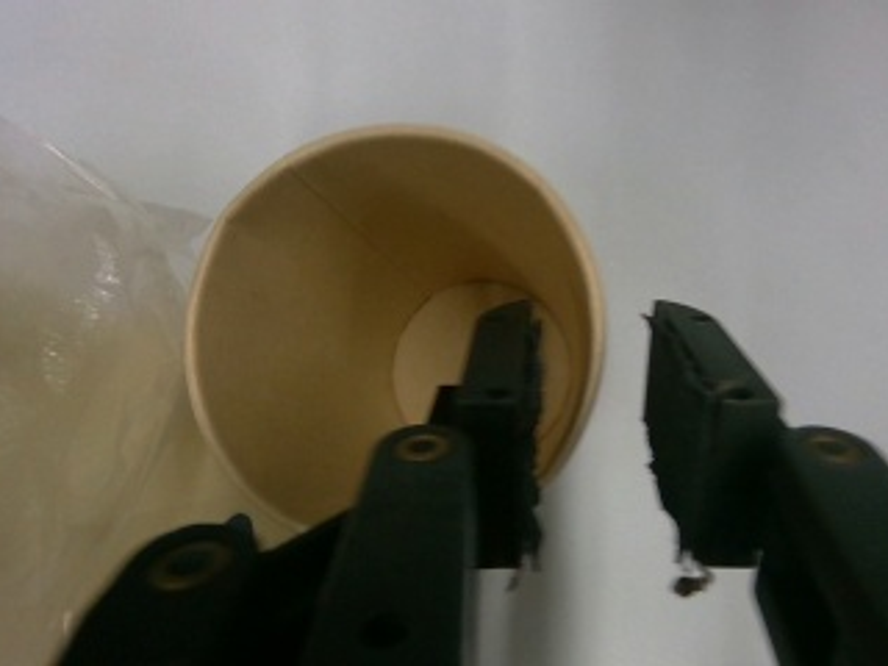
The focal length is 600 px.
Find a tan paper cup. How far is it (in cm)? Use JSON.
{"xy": [398, 228], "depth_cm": 14.5}
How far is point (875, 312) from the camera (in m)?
0.174
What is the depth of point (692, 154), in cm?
18.7
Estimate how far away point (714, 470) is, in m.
0.077
